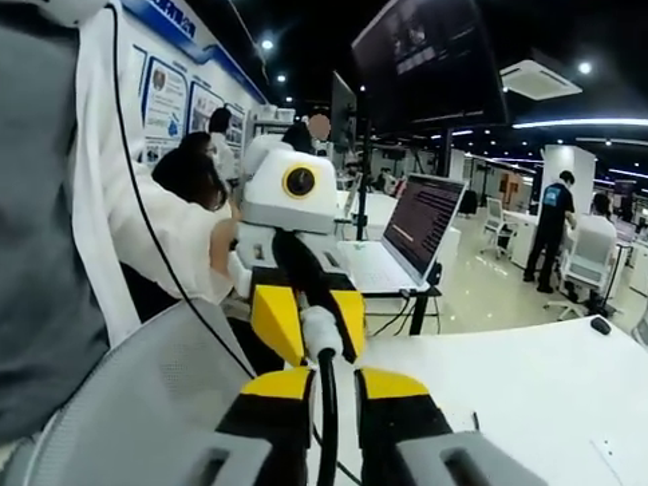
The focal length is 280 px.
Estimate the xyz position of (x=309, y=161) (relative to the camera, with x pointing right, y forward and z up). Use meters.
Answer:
(-0.012, 0.217, 0.065)

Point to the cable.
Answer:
(324, 455)

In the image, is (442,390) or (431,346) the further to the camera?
(431,346)

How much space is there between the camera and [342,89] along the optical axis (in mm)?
1330

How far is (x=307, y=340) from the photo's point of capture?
0.463 ft

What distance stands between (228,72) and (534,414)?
3686mm

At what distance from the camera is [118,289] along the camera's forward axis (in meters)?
0.237

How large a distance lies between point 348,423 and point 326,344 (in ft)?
1.178

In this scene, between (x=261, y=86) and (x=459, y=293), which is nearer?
(x=459, y=293)

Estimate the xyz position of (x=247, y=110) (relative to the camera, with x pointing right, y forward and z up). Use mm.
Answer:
(-1108, 3583, 1870)

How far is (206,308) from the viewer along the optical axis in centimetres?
34.5

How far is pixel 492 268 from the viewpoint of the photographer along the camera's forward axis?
3294 millimetres

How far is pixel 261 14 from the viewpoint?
222.7cm

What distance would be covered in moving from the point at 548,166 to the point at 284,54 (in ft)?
17.981

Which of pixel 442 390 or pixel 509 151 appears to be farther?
pixel 509 151

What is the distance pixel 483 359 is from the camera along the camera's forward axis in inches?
21.49

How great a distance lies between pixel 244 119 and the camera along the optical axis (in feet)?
11.588
